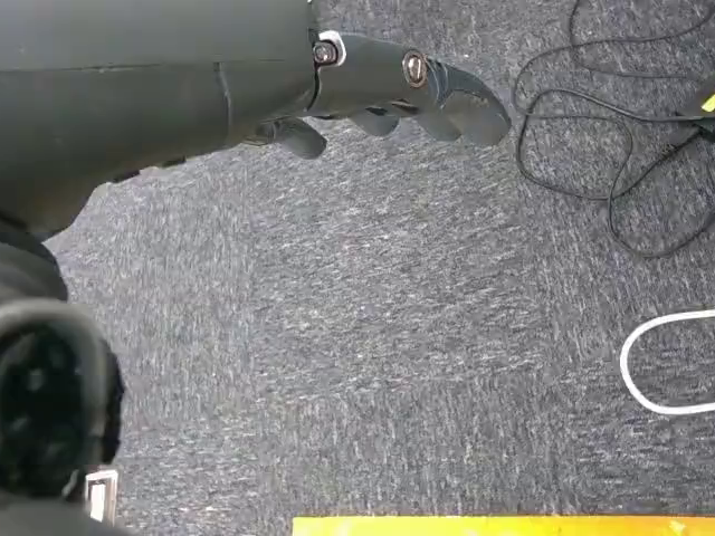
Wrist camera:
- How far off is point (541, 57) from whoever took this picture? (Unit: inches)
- Approximately 25 inches.
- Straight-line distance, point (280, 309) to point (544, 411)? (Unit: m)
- Approximately 0.41 meters.
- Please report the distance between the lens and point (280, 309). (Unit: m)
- Approximately 0.75 meters.
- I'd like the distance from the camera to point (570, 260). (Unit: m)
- Approximately 0.53 meters.
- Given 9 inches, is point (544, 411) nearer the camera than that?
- Nope.
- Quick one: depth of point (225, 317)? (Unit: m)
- Approximately 0.81 meters.
